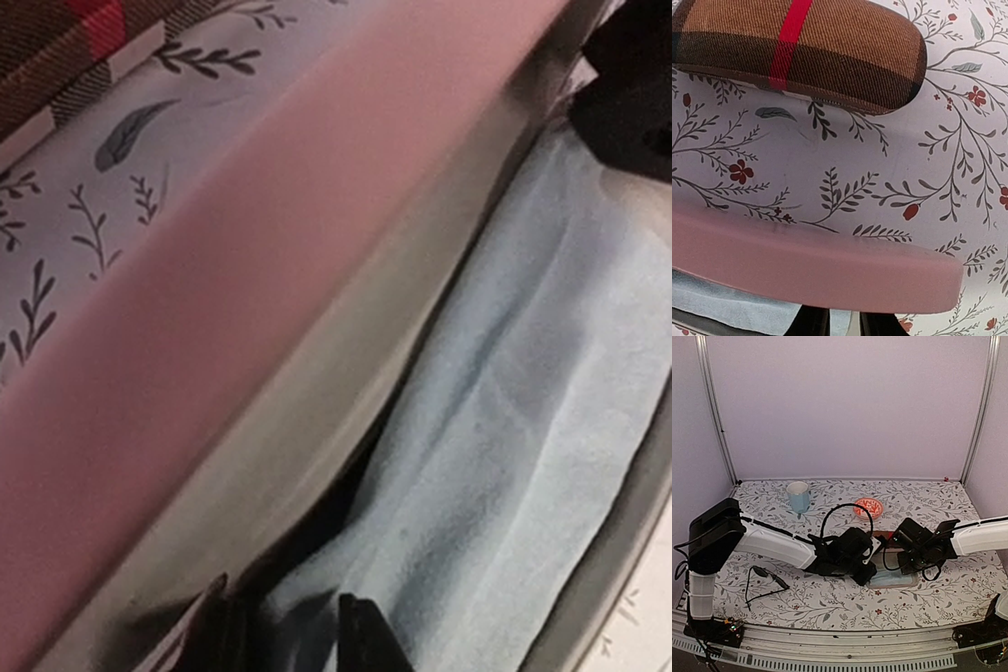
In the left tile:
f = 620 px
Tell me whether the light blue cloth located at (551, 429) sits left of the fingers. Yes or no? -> no
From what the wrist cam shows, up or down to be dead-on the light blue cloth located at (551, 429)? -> up
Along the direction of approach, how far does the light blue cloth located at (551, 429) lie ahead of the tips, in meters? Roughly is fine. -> 0.03 meters
